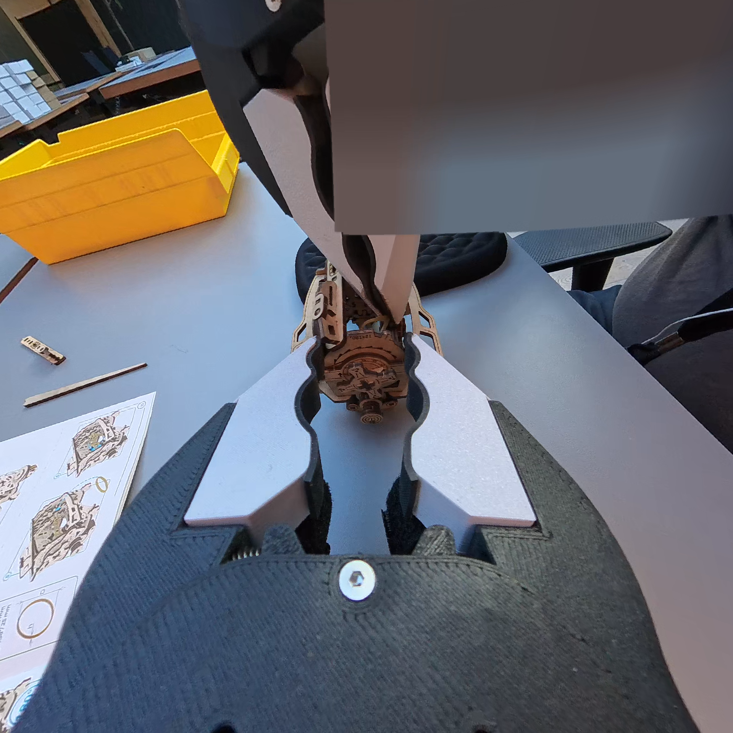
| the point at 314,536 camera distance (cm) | 15.5 |
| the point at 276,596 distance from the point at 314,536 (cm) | 11.8 |
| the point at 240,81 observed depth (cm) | 11.0 |
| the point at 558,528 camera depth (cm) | 6.1 |
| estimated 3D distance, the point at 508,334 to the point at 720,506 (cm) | 12.6 |
